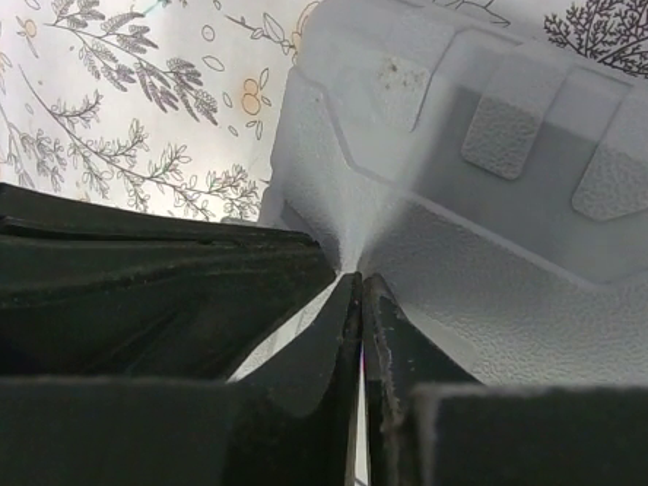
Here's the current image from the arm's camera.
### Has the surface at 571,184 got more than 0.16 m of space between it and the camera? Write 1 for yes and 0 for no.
0

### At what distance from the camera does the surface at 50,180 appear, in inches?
Around 12 in

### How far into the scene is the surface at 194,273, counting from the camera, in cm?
Around 13 cm

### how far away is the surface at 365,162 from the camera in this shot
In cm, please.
Around 14 cm

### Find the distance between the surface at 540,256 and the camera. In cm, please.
Around 12 cm

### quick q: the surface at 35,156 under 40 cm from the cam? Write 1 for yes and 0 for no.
1

